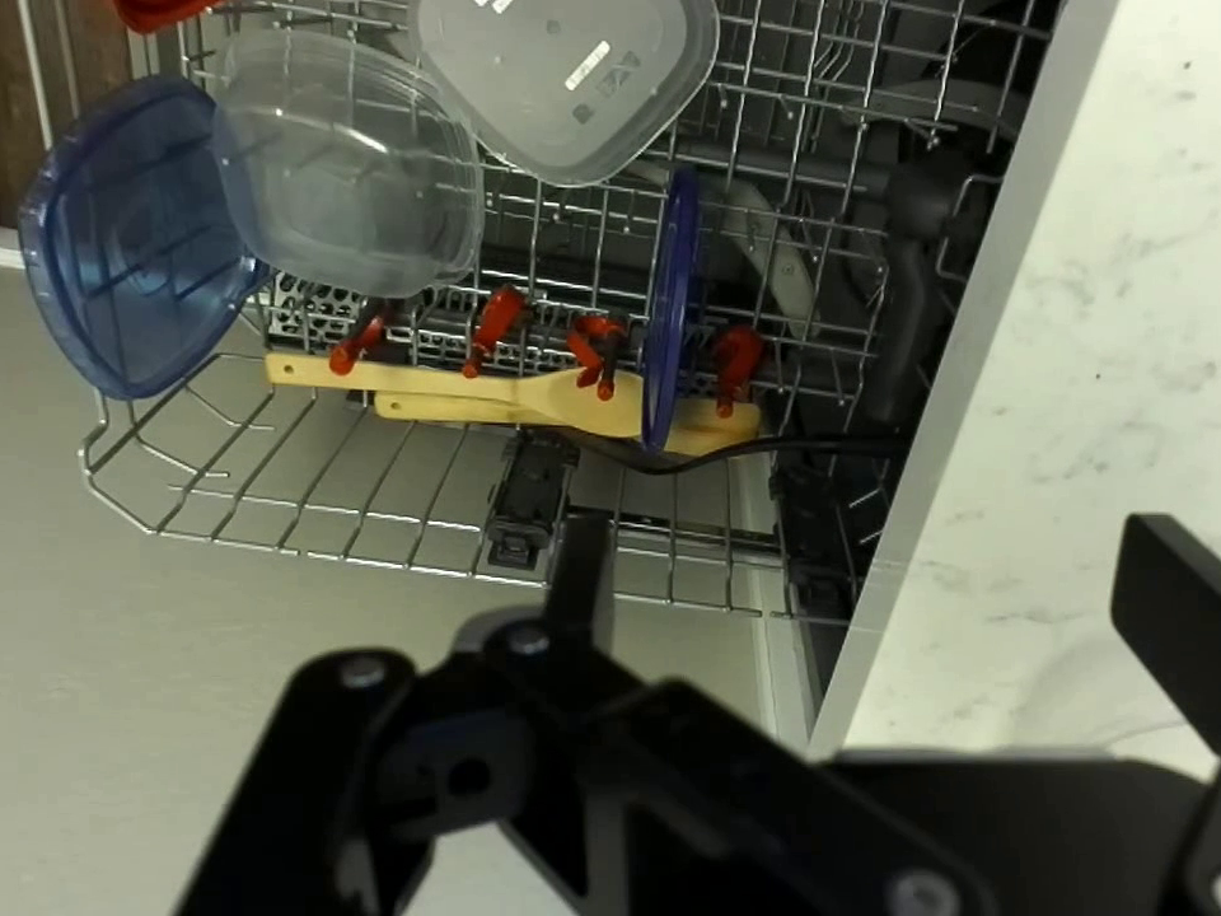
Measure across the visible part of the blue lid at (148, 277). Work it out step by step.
Actual size ≈ 17.8 cm
Edge pixels: (94, 109), (181, 377)
Size in the image = √((181 - 94)² + (377 - 109)²) = 282 px
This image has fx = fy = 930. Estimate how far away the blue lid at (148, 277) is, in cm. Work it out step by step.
Distance from the camera = focal length × actual size / size in the image = 930 × 17.8 / 282 = 58.7 cm
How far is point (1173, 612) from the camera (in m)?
0.142
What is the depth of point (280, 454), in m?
0.696
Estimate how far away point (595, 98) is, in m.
0.528
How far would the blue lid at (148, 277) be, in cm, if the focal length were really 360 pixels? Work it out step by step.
Distance from the camera = focal length × actual size / size in the image = 360 × 17.8 / 282 = 22.7 cm
